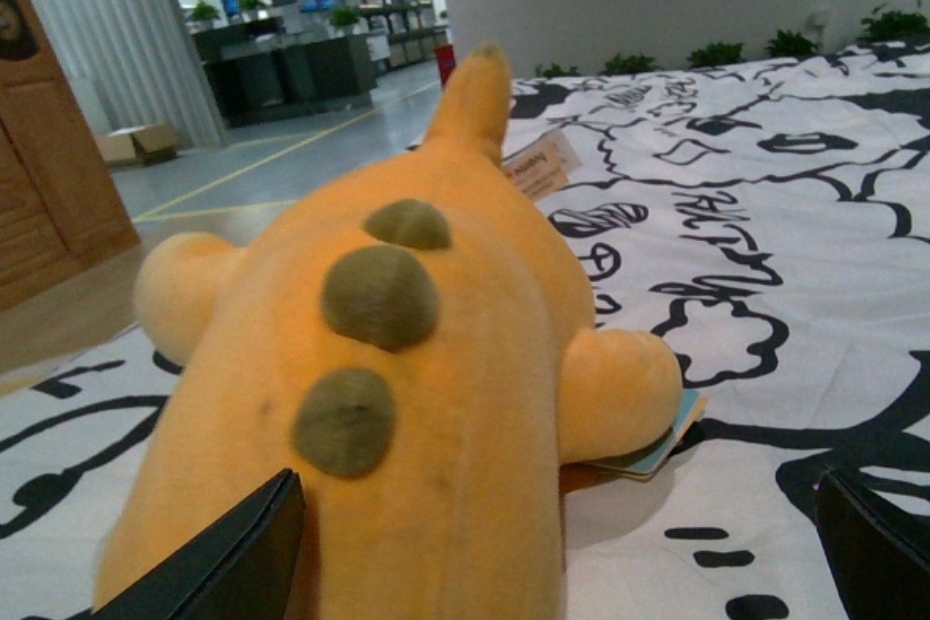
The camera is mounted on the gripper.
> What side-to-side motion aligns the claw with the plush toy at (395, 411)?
left: 2.7 cm
